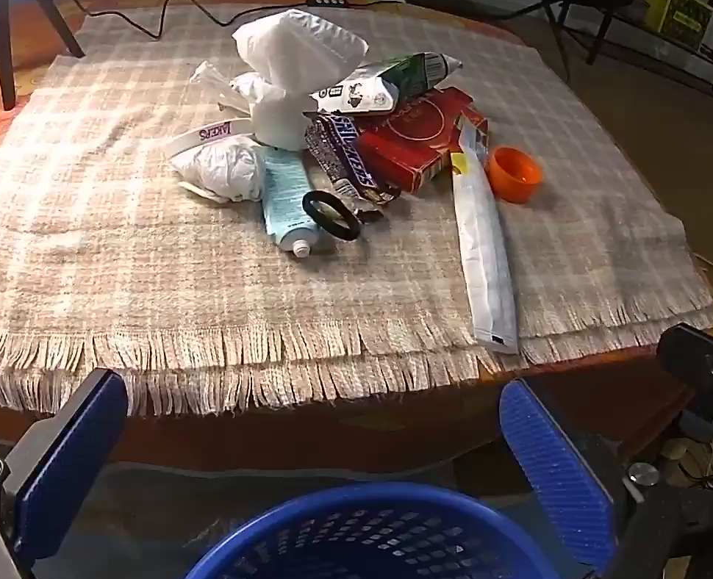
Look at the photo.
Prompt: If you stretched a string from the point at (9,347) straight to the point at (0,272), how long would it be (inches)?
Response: It's about 2.3in.

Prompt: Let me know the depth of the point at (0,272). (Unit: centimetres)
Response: Its depth is about 22.5cm.

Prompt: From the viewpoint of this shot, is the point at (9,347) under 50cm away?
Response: Yep

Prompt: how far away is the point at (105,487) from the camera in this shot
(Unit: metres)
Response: Looks like 0.431m.

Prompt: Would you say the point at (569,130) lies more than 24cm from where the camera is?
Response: Yep

